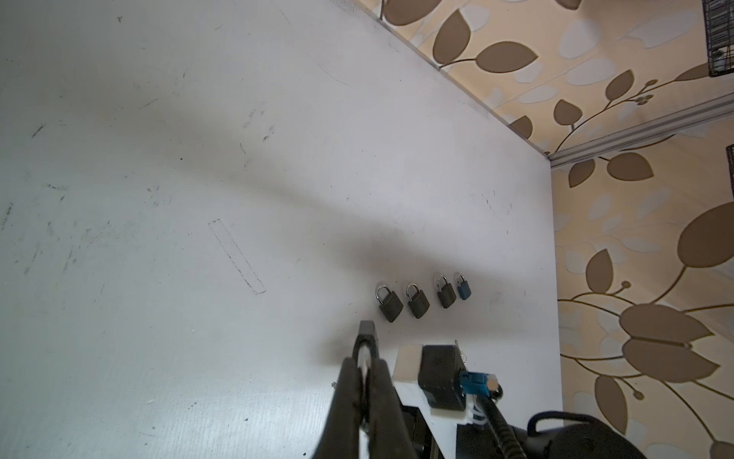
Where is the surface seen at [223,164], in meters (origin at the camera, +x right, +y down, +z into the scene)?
(-0.161, -0.068, 0.287)

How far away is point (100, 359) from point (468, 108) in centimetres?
67.8

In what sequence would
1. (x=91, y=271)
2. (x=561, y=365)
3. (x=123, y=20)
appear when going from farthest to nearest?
(x=561, y=365), (x=123, y=20), (x=91, y=271)

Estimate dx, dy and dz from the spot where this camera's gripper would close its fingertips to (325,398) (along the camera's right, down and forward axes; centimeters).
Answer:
(-5.0, 14.4, 22.1)

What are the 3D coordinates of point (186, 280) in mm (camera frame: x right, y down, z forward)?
(-180, 47, 255)

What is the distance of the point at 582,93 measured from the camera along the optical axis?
1.921ft

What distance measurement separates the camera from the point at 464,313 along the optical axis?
18.71 inches

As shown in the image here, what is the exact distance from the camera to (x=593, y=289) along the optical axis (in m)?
0.69

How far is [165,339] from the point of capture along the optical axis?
24.0 cm

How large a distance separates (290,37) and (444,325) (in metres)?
0.48

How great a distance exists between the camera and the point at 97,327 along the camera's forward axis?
0.22m

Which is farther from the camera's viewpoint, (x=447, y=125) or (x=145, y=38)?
(x=447, y=125)

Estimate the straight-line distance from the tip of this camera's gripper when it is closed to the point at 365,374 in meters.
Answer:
0.006

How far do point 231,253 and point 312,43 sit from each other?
0.986 feet

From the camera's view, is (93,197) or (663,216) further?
(663,216)

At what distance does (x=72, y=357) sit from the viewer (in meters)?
0.21

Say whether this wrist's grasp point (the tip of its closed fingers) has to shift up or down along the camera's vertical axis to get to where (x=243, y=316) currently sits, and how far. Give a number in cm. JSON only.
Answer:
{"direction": "down", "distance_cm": 3.7}

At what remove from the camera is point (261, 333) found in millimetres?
286

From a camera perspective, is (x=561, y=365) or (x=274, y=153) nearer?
(x=274, y=153)

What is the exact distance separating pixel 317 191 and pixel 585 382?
0.82m

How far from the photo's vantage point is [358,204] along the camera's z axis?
0.38 meters

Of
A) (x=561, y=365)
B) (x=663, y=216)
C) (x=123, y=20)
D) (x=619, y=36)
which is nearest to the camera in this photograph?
(x=123, y=20)

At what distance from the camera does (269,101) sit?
1.066ft

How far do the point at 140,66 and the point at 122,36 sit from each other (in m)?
0.03

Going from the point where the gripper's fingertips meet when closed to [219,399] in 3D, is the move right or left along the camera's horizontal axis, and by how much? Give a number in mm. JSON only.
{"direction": "left", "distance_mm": 148}

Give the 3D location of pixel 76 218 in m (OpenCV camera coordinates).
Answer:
(-0.249, -0.009, 0.219)

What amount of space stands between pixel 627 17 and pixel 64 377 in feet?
2.78
